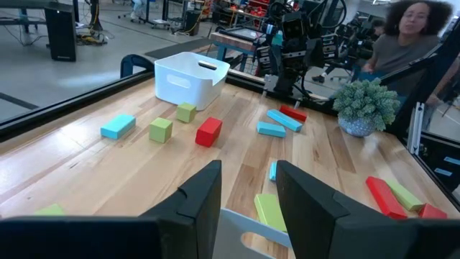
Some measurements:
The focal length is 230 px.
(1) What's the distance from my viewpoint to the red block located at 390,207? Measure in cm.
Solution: Maybe 35.4 cm.
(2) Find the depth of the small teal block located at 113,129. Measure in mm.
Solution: Estimated at 371 mm.
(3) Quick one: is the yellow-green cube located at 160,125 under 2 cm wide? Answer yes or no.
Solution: No.
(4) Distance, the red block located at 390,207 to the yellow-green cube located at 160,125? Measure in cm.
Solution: My estimate is 38.5 cm.
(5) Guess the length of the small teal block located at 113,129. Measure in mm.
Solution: Around 58 mm, longest side.
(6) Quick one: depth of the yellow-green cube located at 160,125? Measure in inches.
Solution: Depth: 15.2 in.
